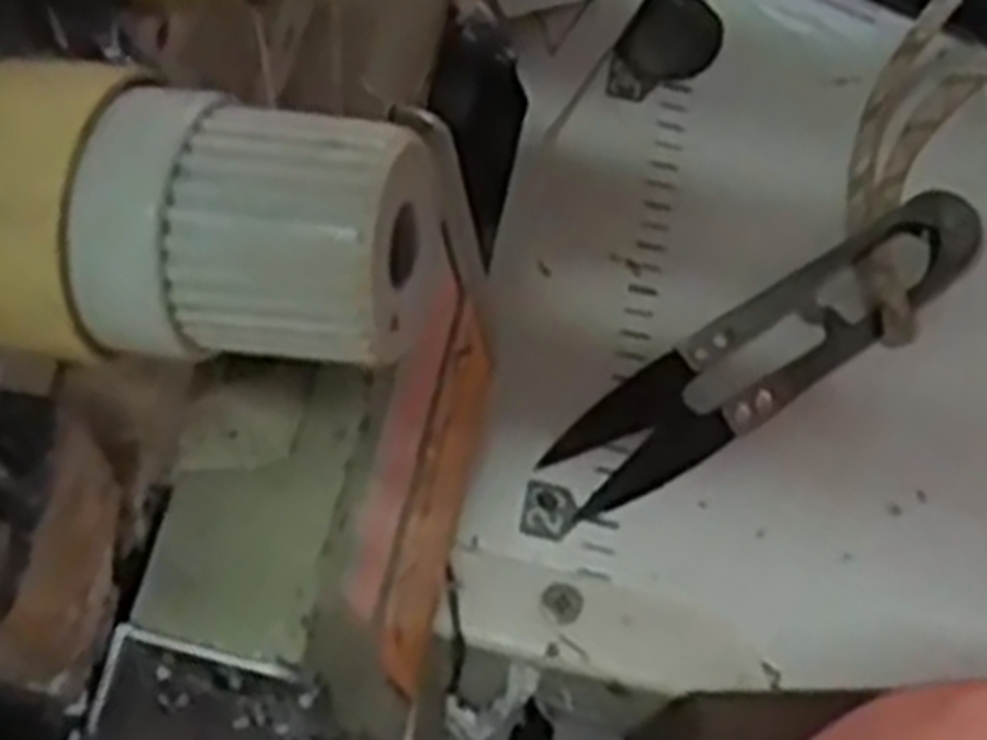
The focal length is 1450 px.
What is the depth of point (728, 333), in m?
0.284
